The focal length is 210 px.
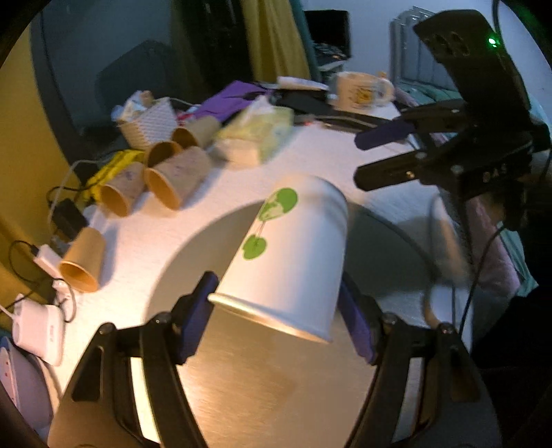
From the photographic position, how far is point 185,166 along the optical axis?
0.857ft

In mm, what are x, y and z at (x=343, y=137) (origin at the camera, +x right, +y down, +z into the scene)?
(121, -152, 336)

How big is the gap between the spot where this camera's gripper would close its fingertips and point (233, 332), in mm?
80

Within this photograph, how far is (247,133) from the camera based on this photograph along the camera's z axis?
0.289 m

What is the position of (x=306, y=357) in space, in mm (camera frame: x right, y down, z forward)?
(26, 108, 145)

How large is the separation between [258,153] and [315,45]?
152.2 centimetres

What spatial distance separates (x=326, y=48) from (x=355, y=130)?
143.1 centimetres

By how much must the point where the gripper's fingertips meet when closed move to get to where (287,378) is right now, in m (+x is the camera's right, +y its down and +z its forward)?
(0.011, 0.089, 0.005)

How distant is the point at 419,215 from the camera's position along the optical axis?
0.218 m

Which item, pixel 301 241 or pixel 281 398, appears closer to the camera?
pixel 301 241

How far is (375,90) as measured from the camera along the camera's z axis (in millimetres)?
347

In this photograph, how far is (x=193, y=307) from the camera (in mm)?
81

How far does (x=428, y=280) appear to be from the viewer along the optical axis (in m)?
0.164

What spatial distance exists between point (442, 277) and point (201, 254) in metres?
0.261

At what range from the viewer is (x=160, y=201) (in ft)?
0.947

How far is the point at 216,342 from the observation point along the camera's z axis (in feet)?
0.530

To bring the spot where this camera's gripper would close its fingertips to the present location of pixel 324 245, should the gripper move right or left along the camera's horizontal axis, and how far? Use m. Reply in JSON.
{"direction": "right", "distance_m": 0.022}

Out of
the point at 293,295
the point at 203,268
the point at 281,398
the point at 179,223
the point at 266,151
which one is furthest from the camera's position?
the point at 266,151

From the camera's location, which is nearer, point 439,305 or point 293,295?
point 293,295

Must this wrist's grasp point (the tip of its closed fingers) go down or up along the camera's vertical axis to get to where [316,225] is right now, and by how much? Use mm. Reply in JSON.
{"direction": "up", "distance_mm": 34}

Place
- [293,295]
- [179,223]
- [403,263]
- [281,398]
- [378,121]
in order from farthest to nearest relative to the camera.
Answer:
[378,121], [179,223], [403,263], [281,398], [293,295]

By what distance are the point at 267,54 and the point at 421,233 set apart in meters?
1.014

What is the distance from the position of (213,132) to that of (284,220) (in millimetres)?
328

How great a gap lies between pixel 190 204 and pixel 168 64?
739mm

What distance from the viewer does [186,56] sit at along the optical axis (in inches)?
26.68

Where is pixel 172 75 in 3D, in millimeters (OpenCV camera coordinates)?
(-416, -605, 629)

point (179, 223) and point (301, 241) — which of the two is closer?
point (301, 241)
